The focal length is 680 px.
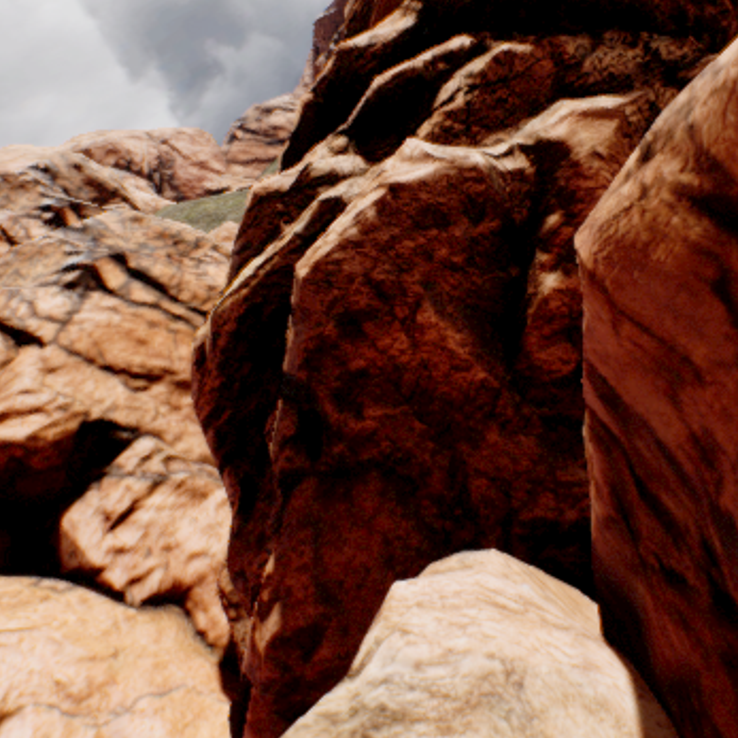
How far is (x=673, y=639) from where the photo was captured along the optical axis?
18.4 feet

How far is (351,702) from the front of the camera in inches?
213

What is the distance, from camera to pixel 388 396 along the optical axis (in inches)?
369

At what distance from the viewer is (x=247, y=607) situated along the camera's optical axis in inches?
617

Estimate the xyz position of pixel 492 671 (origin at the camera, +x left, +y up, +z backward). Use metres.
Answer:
(-0.96, -2.19, -5.45)

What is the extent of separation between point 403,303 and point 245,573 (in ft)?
25.7

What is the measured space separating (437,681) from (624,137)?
7.34 m

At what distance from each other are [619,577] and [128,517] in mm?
20516

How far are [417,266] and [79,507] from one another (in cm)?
1982

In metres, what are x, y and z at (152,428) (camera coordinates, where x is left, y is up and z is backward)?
(7.90, -1.92, -27.18)

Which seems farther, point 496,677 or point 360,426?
point 360,426

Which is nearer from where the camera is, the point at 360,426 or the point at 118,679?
the point at 360,426

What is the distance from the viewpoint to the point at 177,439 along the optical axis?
27.6 meters

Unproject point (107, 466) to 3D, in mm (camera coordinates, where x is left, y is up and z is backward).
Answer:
(8978, -3116, -25957)

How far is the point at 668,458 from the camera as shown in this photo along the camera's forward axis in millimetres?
5260

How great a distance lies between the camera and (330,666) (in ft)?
32.0

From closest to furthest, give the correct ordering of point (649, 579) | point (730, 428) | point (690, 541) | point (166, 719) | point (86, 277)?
point (730, 428)
point (690, 541)
point (649, 579)
point (166, 719)
point (86, 277)

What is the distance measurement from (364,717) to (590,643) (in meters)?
2.42

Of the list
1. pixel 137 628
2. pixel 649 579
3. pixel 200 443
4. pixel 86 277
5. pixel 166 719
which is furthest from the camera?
pixel 86 277

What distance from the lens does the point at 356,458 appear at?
9.78 meters

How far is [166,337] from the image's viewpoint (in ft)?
98.5

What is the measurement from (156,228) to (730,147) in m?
35.3

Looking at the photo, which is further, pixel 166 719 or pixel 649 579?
pixel 166 719
